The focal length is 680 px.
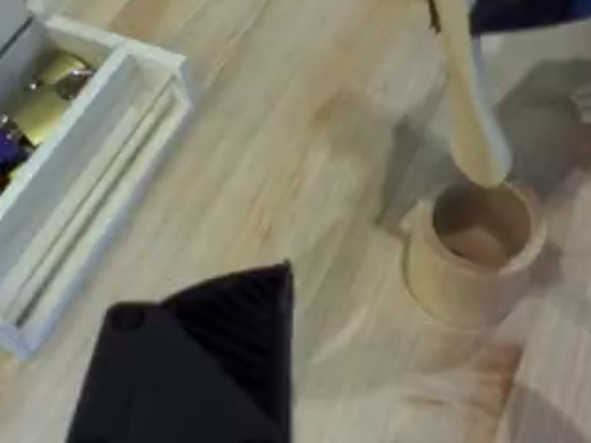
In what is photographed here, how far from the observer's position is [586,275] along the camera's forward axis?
348 mm

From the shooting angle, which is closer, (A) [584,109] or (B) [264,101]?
(A) [584,109]

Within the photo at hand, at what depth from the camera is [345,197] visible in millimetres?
383

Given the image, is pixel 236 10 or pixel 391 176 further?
pixel 236 10

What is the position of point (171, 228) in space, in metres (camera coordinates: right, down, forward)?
(-0.070, 0.004, 0.381)

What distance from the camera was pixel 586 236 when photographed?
359 millimetres

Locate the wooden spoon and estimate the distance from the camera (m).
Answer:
(468, 68), 0.226 m

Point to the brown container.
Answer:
(474,251)

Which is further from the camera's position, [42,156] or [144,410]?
[42,156]

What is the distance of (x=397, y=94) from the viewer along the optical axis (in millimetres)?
417

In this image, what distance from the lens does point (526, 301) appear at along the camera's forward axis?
344 millimetres

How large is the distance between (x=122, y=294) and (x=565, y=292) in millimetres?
230

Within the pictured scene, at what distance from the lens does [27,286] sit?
35.7cm

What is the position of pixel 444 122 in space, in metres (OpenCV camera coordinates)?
(0.088, -0.059, 0.404)

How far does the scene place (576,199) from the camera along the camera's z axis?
0.371 metres

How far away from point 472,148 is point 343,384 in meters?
0.136

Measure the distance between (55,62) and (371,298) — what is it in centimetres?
24.1

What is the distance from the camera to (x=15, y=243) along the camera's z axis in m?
0.363

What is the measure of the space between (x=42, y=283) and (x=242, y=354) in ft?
0.727
